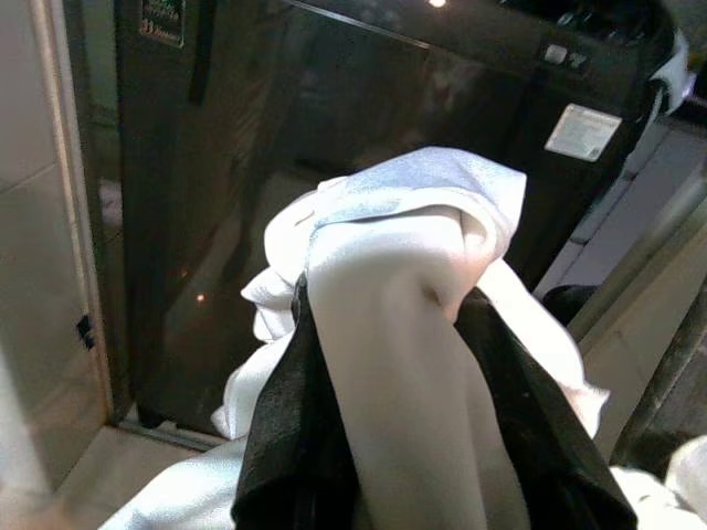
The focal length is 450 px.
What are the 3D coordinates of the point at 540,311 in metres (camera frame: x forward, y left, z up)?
(0.116, -0.049, -0.014)

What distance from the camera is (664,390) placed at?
257 mm

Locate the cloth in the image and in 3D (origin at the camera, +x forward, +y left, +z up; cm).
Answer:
(386, 276), at (6.1, -0.4, -0.2)

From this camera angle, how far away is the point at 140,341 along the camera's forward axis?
73.5 cm

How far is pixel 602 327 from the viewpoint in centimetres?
56.0

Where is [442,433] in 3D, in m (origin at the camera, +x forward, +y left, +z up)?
(0.057, -0.011, -0.022)

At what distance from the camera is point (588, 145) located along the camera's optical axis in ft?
1.567

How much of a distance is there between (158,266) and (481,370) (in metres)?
0.629

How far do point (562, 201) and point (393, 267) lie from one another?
0.516 meters

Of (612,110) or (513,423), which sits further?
(612,110)

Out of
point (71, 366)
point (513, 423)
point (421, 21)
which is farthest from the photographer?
point (71, 366)

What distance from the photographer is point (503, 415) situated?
63 mm

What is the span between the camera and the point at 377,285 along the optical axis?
0.060m

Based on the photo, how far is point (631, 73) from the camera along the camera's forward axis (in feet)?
1.438

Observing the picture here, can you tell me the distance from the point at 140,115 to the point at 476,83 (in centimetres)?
36.3

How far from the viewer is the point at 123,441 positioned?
0.808m

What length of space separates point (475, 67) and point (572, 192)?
18.3 centimetres

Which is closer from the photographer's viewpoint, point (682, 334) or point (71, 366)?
point (682, 334)
